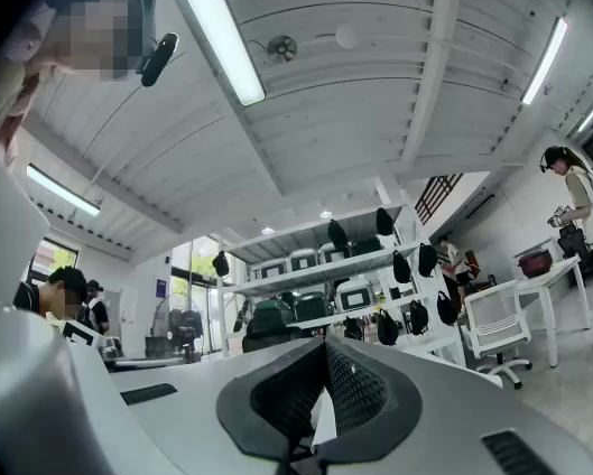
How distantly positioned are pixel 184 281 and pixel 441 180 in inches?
316.68

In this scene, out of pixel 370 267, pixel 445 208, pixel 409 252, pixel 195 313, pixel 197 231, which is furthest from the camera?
pixel 195 313

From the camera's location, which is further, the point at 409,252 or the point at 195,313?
the point at 195,313

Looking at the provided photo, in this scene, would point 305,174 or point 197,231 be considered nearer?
point 305,174

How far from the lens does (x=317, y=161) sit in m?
2.213

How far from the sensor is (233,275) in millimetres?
5231

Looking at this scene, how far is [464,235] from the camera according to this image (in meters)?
3.432

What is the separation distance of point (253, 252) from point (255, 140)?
1.224 metres

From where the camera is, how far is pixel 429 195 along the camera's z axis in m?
4.204

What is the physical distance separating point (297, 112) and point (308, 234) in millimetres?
1290

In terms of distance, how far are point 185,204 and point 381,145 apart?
2971 millimetres

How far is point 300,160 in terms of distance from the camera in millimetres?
2168

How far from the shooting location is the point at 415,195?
4771mm

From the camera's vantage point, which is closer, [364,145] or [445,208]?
[364,145]

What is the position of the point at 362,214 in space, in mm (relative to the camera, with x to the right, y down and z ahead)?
(604, -222, 1486)

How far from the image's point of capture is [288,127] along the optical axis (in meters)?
1.735

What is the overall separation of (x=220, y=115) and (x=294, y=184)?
52.31 inches

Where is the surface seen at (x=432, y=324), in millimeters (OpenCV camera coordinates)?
(1382, 885, 1267)

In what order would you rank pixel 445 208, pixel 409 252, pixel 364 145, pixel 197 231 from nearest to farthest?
pixel 409 252
pixel 364 145
pixel 197 231
pixel 445 208

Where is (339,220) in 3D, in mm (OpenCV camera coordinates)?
(387, -164, 1521)

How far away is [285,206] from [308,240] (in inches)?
33.17

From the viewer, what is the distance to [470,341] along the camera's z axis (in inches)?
32.54

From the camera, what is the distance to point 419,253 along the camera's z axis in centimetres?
115.0
